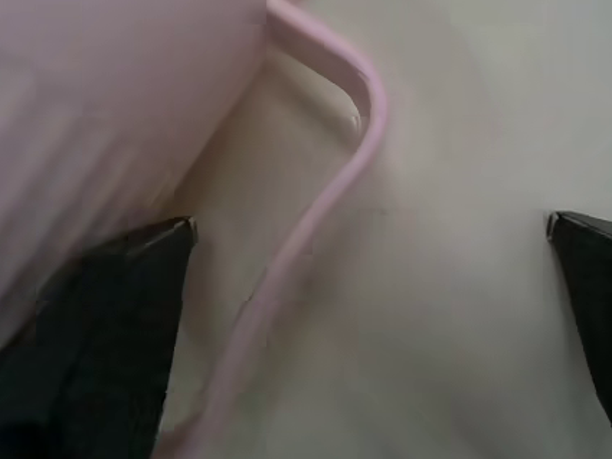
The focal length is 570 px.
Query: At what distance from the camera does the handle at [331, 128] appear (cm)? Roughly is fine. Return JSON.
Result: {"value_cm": 11}
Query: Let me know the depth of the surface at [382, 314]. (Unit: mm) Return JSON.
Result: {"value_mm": 105}
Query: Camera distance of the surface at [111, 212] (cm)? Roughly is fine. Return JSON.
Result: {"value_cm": 8}
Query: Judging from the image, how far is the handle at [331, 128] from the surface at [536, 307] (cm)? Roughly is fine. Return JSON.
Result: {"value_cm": 5}
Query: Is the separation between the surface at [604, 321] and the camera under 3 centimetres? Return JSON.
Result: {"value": false}
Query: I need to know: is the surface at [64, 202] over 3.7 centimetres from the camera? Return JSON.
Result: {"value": true}
